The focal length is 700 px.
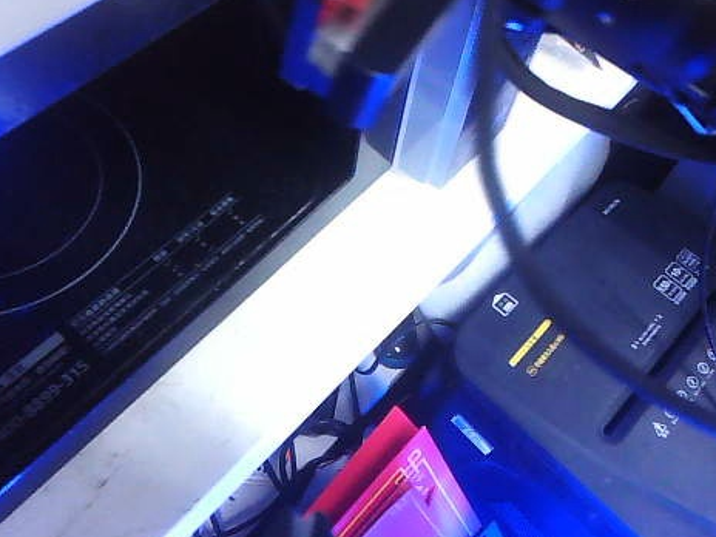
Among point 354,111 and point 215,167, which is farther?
point 215,167

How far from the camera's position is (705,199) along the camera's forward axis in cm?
77.2

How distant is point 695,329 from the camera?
723 mm

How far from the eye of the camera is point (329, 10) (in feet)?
0.42

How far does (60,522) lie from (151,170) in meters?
0.19

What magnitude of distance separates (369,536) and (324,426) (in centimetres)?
21.9

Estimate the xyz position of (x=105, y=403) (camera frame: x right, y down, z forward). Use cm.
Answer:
(-12.3, 6.6, 35.0)

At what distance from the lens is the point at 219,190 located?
40.2 cm

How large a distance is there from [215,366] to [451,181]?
198 mm

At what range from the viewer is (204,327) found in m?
0.39

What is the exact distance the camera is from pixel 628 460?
0.66 m

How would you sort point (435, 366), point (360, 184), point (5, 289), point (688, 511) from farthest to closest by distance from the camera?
point (435, 366) → point (688, 511) → point (360, 184) → point (5, 289)

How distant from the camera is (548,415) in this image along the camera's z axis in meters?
0.67

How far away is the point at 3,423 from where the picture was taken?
337 mm

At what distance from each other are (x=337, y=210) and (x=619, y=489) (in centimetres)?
40.4

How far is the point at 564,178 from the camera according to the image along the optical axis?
0.75 metres

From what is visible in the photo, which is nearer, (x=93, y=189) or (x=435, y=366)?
(x=93, y=189)

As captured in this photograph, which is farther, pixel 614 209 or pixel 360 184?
pixel 614 209

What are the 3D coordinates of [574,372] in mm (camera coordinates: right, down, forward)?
(213, 102, 689)

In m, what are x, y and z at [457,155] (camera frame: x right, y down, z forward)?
(0.063, -0.071, 0.436)

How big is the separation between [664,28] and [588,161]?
0.66 metres

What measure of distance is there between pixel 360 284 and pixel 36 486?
0.20 meters

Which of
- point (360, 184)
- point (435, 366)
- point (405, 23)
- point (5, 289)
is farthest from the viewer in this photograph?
point (435, 366)
